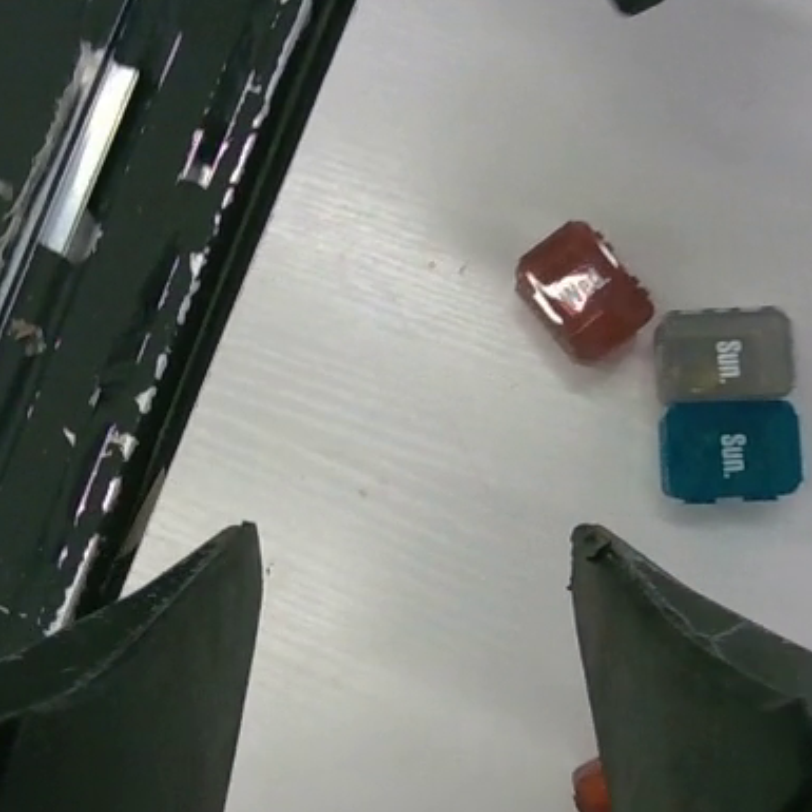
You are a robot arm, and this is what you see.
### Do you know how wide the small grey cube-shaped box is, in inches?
1.1

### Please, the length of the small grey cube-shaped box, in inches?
1.6

